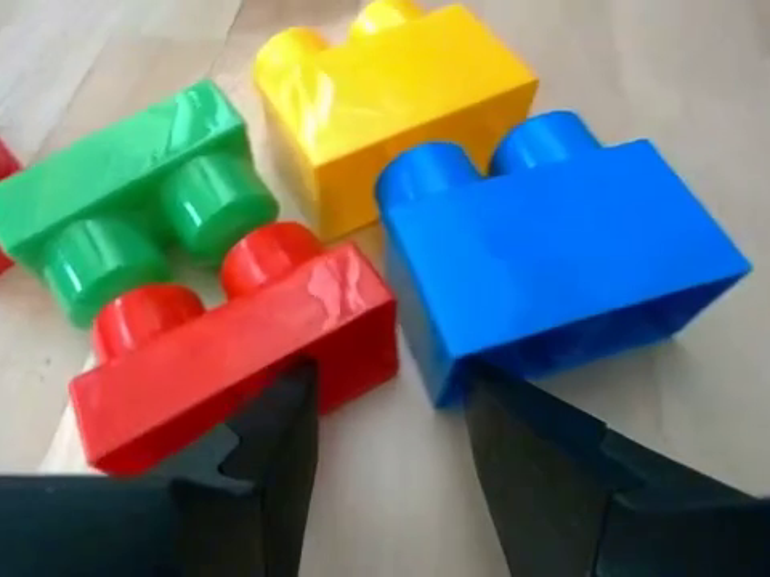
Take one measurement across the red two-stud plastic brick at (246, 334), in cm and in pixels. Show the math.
Real span ≈ 6.5 cm
Endpoints: (71, 391), (386, 289)
Span in pixels = sqrt((386 - 71)^2 + (391 - 289)^2) = 331 px
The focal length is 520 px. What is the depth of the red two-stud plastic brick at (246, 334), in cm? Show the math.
Distance = focal length * real span / span in pixels = 520 * 6.5 / 331 = 10.2 cm
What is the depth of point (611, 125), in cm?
16.5
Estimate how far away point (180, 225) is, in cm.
12.8
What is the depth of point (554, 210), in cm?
11.2
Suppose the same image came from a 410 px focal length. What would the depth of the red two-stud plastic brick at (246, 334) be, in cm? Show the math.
Distance = focal length * real span / span in pixels = 410 * 6.5 / 331 = 8.1 cm
